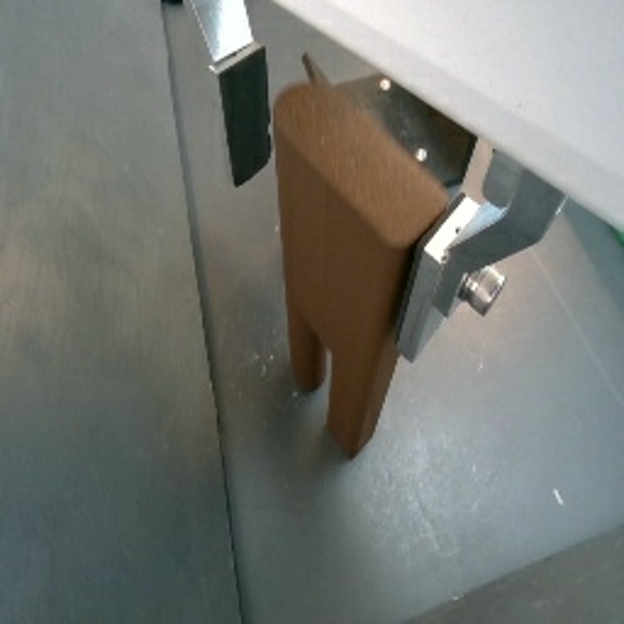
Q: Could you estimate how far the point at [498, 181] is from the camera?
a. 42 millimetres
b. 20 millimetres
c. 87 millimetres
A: c
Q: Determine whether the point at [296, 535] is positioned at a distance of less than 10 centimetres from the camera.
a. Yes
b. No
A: b
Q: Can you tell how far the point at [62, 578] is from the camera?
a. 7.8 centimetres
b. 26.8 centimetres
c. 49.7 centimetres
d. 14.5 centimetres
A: d
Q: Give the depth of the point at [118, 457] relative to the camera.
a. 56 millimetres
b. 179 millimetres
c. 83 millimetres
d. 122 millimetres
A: b
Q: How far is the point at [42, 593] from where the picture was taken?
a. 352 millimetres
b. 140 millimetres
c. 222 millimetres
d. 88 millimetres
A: b
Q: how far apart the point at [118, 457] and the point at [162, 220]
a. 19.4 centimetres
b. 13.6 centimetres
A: b
